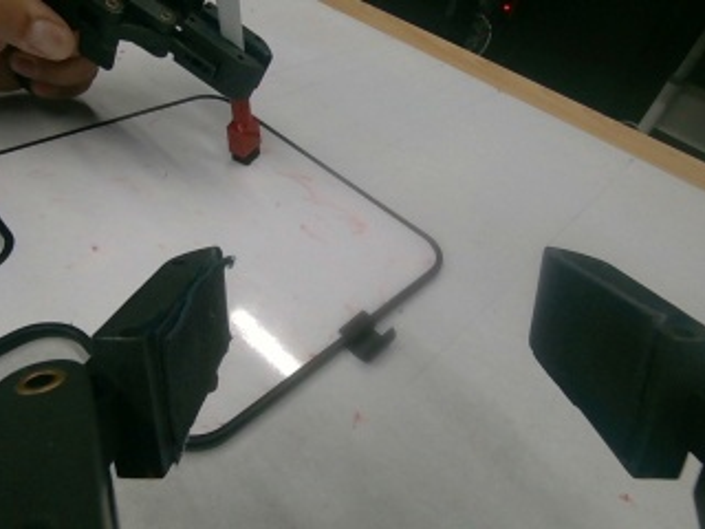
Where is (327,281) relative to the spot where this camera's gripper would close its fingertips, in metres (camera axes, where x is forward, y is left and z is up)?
(0.109, 0.018, -0.001)

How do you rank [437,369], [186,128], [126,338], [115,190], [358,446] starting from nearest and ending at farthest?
1. [126,338]
2. [358,446]
3. [437,369]
4. [115,190]
5. [186,128]

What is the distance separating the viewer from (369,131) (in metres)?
0.33

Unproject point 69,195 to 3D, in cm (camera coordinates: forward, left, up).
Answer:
(23.3, 14.1, 3.4)

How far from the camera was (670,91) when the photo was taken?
140.4cm

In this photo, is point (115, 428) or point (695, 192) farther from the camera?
point (695, 192)

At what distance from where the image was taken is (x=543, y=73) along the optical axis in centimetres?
171.0

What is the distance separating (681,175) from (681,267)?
0.15 meters

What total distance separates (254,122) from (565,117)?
0.29 meters

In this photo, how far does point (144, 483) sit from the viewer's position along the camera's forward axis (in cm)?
15.1

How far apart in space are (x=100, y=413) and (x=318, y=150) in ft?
0.84

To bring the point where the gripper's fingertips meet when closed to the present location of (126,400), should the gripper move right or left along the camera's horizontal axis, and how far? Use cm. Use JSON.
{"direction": "left", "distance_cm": 3.9}

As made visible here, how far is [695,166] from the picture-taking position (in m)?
0.41

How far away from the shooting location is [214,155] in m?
0.28

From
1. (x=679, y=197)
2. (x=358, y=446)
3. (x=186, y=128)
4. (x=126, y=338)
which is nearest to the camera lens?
(x=126, y=338)

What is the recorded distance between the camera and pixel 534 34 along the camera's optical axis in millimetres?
1696

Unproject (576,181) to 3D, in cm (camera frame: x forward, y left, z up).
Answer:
(32.5, -15.1, 5.6)

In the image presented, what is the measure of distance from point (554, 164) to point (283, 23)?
0.28 metres

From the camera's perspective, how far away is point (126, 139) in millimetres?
273

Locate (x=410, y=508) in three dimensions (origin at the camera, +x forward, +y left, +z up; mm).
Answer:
(160, -19, -81)

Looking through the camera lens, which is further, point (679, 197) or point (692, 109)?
point (692, 109)

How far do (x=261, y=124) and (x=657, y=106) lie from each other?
1.53m

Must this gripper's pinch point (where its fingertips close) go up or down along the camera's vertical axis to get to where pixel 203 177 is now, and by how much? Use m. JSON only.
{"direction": "up", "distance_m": 0.054}

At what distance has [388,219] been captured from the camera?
0.857 ft

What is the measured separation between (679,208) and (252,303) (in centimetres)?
29.3

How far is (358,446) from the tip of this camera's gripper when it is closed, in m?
0.08
